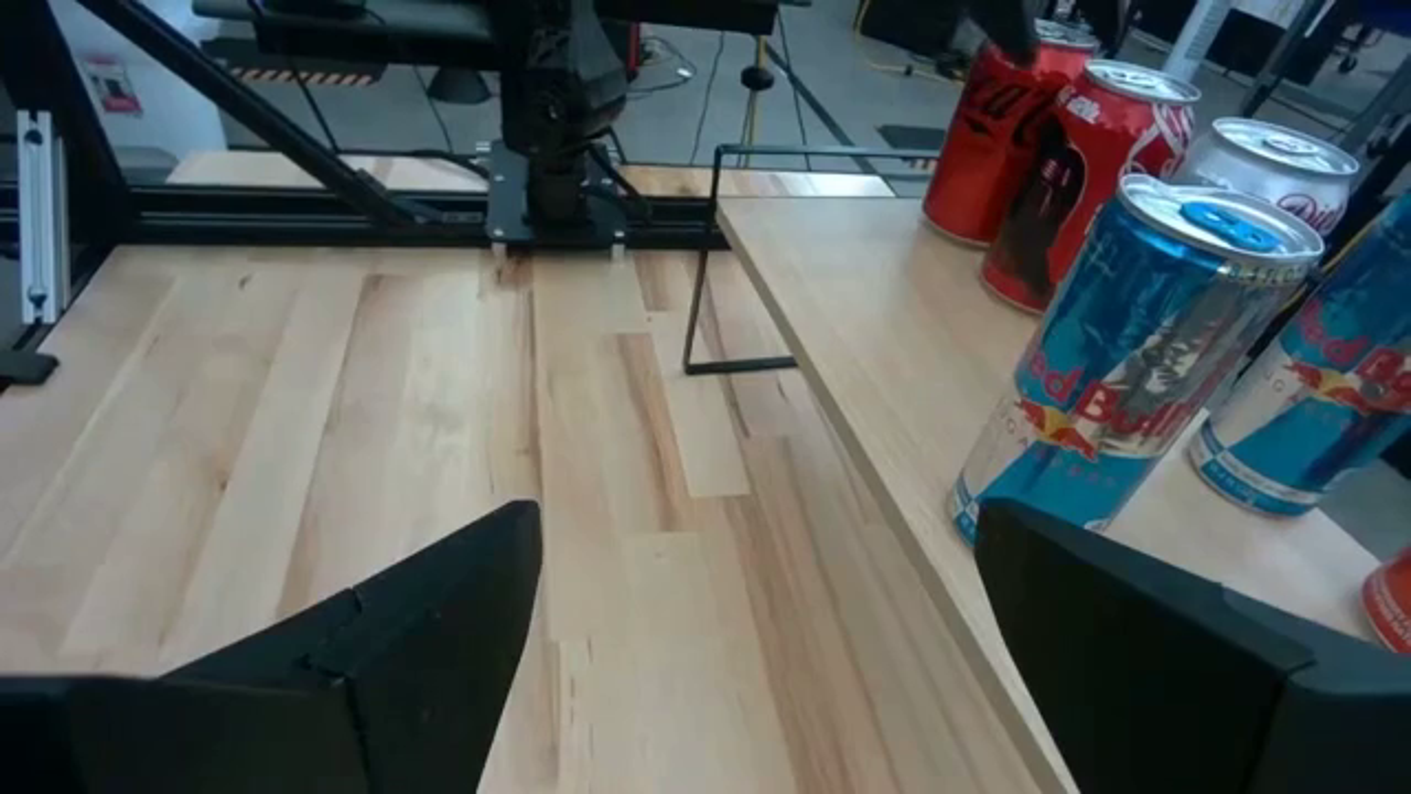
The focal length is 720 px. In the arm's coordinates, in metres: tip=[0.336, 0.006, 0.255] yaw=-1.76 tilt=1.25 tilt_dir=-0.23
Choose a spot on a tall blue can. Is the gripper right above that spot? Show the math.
Tall blue can: at (1114, 362)
Going straight down, the gripper lands: below the image
Offset right in the image ≈ 0.113 m
Offset up in the image ≈ 0.093 m
Image right, in the arm's axes = (cos(yaw), sin(yaw)) = (cos(-1.76), sin(-1.76)) = (-0.188, -0.982)
Image up, in the arm's axes = (-sin(yaw), cos(yaw)) = (0.982, -0.188)
Move = offset right × image right + offset up × image up = 0.113 × (-0.188, -0.982) + 0.093 × (0.982, -0.188) = (0.070, -0.128) m
New position = tip + move = (0.336, 0.006) + (0.070, -0.128) = (0.406, -0.122) m
Length of the move = √(0.070² + (-0.128)²) = 0.146 m
Lined up (within 0.02 m)? 0.146 ≥ 0.02, so no
